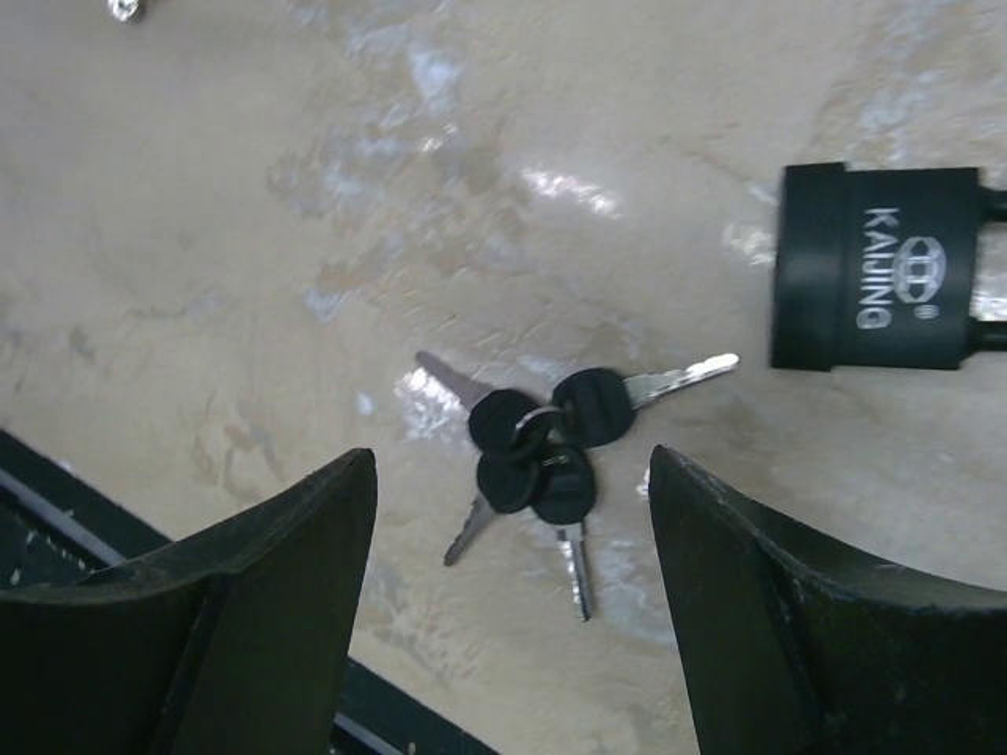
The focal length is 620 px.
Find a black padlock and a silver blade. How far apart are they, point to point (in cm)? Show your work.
Black padlock: pixel (875, 244), depth ≈ 16.0 cm
Silver blade: pixel (645, 389), depth ≈ 21.1 cm
Gap across the image ≈ 6.2 cm
Depth gap = 21.1 − 16.0 = 5.1 cm
Distance = √(gap across the image² + depth gap²) = √(6.2² + 5.1²) = 8.0 cm
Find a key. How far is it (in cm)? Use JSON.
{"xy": [600, 401], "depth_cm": 21.2}
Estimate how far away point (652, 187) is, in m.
0.207
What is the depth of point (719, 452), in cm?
20.4
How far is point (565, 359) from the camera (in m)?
0.223
